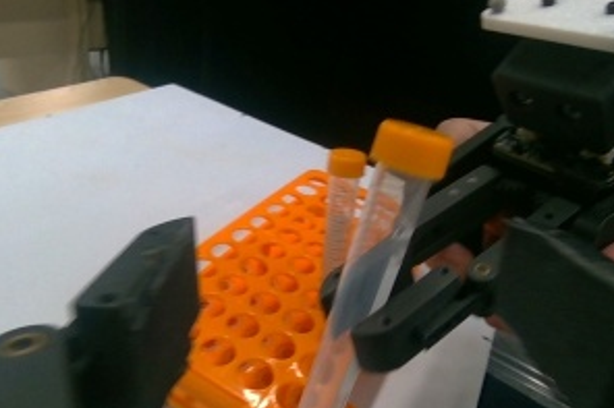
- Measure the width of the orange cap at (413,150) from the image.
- 1.2 centimetres wide.
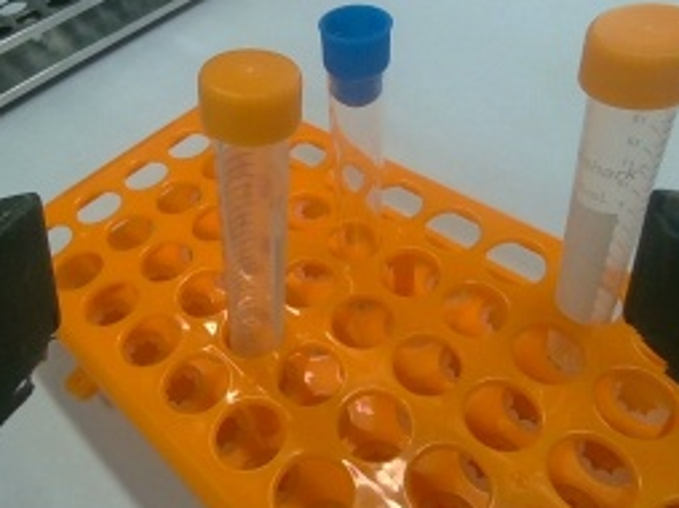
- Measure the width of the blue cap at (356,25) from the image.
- 1.4 centimetres wide.
